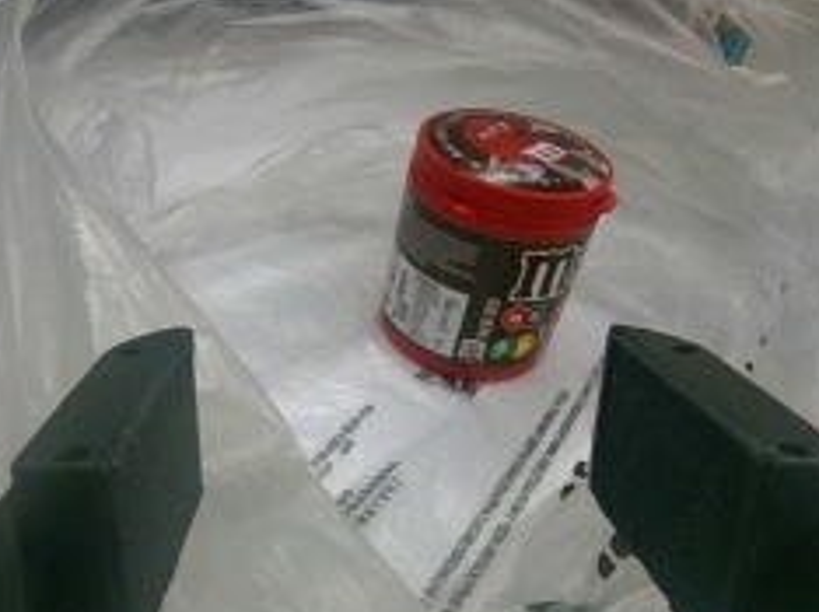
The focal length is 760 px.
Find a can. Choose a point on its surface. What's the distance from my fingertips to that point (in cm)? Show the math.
Where the fingertips would meet: pixel (417, 419), depth ≈ 11.2 cm
Can: pixel (491, 243), depth ≈ 23.1 cm
Forward = object depth − fingertip depth = 23.1 − 11.2 = 11.9 cm
Right of the fingertips ≈ 3.3 cm
Down from the fingertips ≈ -5.2 cm
Straight-line distance = √(forward² + right² + down²) = √(11.9² + 3.3² + (-5.2)²) = 13.4 cm
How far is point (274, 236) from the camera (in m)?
0.322
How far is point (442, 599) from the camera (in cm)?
20.0
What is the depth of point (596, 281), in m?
0.323
